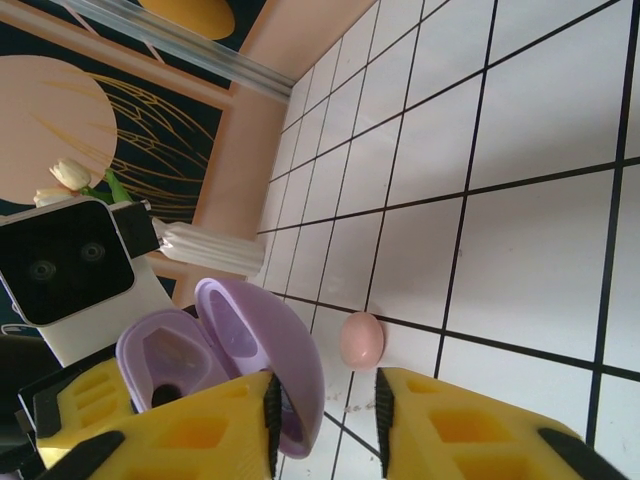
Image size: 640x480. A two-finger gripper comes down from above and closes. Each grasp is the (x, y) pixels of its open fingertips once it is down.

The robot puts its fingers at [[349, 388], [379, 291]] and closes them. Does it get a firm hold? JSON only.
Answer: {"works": true}

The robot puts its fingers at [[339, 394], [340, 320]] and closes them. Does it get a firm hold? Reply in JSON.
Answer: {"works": false, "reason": "misses"}

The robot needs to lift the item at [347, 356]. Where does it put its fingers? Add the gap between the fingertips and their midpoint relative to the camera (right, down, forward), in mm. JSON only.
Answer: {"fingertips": [[360, 384], [372, 301]], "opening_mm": 70, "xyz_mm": [40, 84, 337]}

